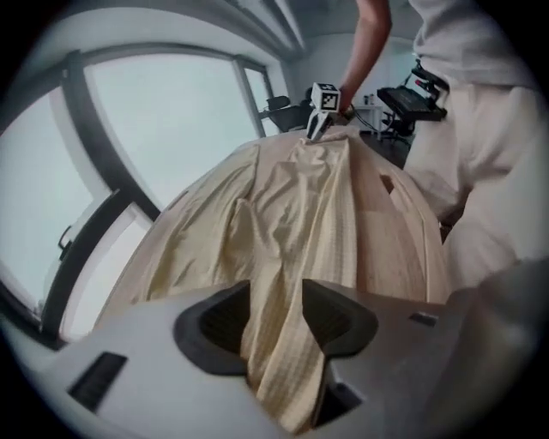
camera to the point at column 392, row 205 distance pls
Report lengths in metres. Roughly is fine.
approx. 0.17 m
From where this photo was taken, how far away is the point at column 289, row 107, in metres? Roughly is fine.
approx. 1.31 m
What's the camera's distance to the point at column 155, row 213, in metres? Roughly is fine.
approx. 0.55 m
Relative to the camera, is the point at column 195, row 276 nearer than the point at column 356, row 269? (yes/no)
no
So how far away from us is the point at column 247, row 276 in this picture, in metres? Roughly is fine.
approx. 0.15 m
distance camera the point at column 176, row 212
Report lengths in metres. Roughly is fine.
approx. 0.37 m
